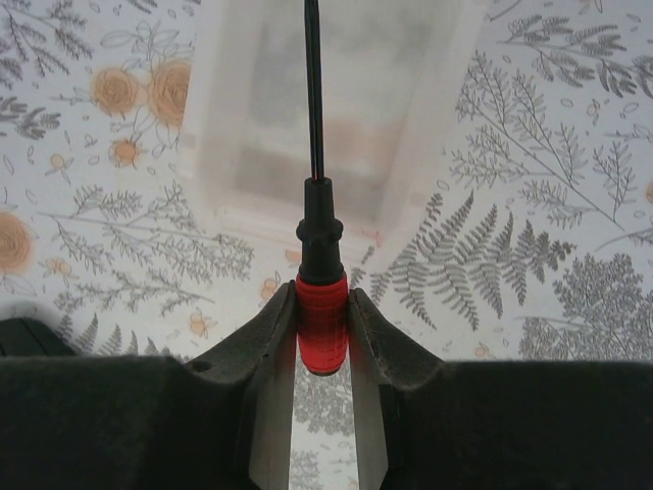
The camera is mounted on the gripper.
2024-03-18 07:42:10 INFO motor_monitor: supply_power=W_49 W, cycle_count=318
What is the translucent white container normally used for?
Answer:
Holding or storing items
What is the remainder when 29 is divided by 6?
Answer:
The remainder when 29 is divided by 6 is 5.
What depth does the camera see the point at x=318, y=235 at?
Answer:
~123 millimeters
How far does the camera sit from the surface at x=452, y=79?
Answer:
~247 millimeters
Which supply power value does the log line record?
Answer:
W_49 W
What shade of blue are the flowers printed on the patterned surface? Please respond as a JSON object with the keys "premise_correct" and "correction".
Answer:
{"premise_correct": false, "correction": "The printed flowers are orange, not blue."}
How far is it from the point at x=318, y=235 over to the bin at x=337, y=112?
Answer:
~154 millimeters
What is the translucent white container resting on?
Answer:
A botanical-patterned surface
